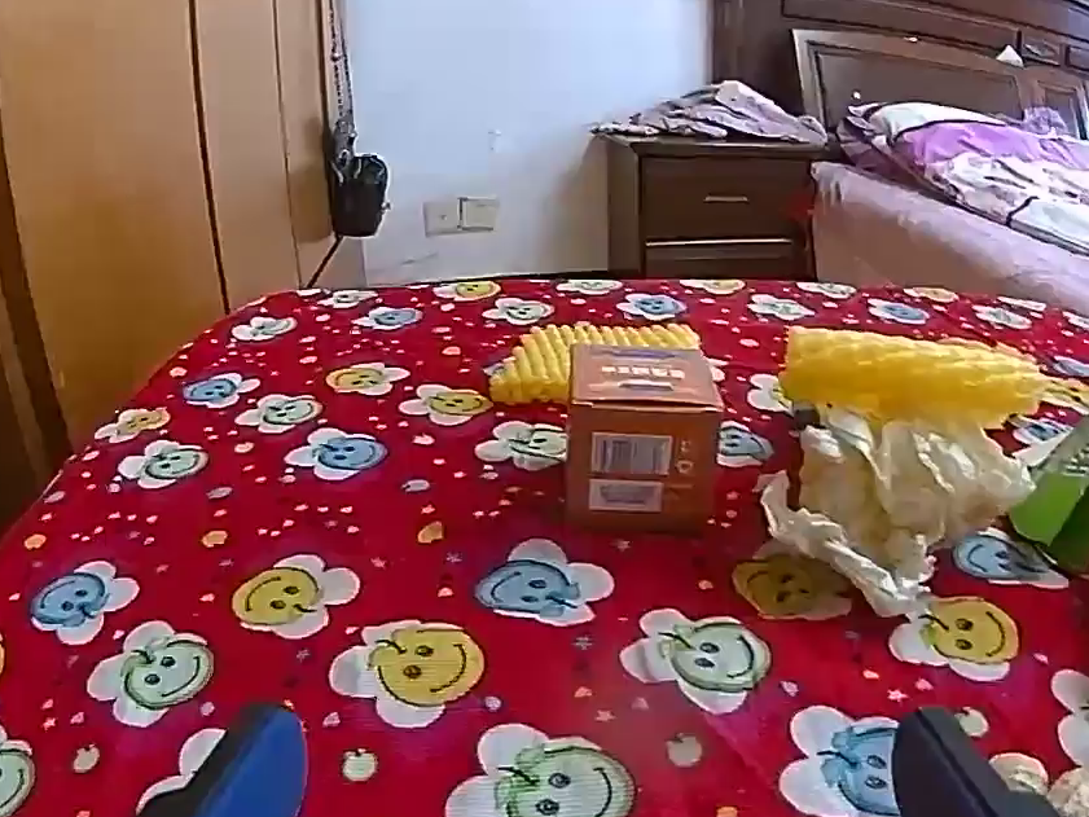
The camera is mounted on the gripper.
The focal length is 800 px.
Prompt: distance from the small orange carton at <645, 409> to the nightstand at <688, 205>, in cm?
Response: 156.4 centimetres.

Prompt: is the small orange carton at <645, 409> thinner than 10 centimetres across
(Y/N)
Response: Y.

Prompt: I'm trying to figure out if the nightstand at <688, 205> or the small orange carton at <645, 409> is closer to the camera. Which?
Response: The small orange carton.

